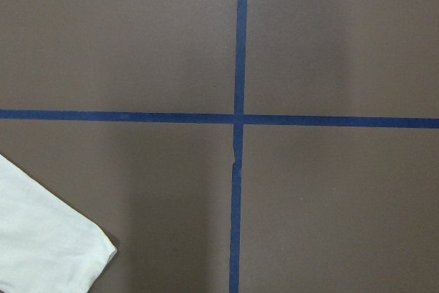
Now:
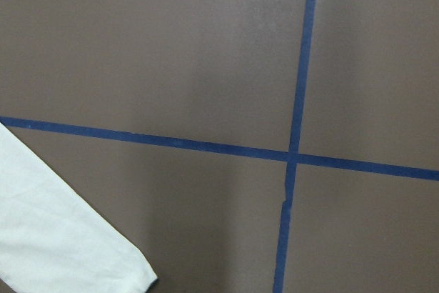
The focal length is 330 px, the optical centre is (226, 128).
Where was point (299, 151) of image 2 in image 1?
[244, 112]
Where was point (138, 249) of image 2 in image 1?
[96, 224]
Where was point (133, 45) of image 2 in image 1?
[70, 22]
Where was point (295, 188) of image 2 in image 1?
[243, 149]
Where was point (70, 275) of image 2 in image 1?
[32, 256]
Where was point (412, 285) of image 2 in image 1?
[364, 231]
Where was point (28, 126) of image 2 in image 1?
out of view
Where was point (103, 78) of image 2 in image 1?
[43, 59]
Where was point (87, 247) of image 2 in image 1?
[46, 228]
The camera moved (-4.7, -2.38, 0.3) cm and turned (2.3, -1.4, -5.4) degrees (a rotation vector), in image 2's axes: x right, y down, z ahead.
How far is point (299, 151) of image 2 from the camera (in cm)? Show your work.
In image 1: (244, 112)
Lens distortion: small
Corrected for the turn = (244, 112) rotated by (-2.3, 1.4, 5.4) degrees = (253, 127)
Shift in x = 253 - 299 = -46 px
Pixels from centre = 253 - 226 = 27 px
Depth = (focal length * move right - pixels from centre * move ahead) / shift = (330 * (-4.7) - 27 * 0.3) / (-46) = (-1551 - 8.1) / (-46) = -1559.1 / (-46) = 33.9 cm
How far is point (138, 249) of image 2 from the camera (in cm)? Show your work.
In image 1: (96, 224)
Lens distortion: small
Corrected for the turn = (96, 224) rotated by (-2.3, 1.4, 5.4) degrees = (95, 225)
Shift in x = 95 - 138 = -43 px
Pixels from centre = 95 - 226 = -131 px
Depth = (focal length * move right - pixels from centre * move ahead) / shift = (330 * (-4.7) - (-131) * 0.3) / (-43) = (-1551 - (-39.3)) / (-43) = -1511.7 / (-43) = 35.2 cm
